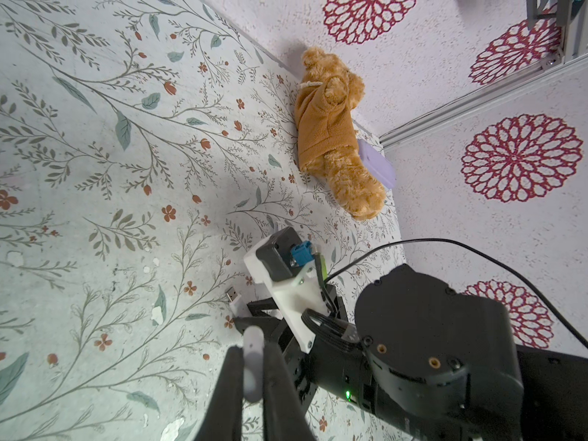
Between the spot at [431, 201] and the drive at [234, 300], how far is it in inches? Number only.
29.4
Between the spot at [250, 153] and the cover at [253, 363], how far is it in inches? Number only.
13.0
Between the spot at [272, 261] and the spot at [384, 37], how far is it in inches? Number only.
21.4
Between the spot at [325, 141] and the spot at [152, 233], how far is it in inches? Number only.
11.8
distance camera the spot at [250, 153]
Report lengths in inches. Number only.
14.7
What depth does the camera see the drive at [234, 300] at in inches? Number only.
11.6
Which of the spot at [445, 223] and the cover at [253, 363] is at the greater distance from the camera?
spot at [445, 223]
